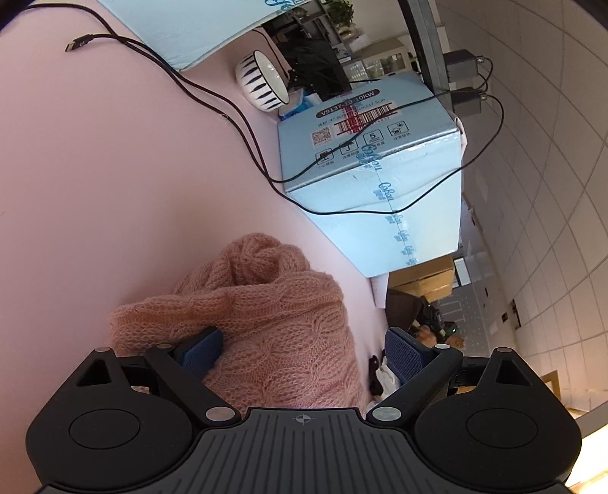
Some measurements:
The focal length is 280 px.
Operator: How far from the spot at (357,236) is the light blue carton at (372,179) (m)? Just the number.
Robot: 0.166
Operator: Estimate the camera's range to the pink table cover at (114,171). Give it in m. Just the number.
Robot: 0.147
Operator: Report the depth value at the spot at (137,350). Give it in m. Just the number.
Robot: 0.101
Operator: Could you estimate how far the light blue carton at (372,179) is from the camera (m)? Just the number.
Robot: 0.390
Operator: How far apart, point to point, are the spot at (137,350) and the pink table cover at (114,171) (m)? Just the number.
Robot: 0.119
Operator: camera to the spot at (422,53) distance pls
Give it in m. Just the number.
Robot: 0.294
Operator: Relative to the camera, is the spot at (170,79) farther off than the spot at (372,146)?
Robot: no
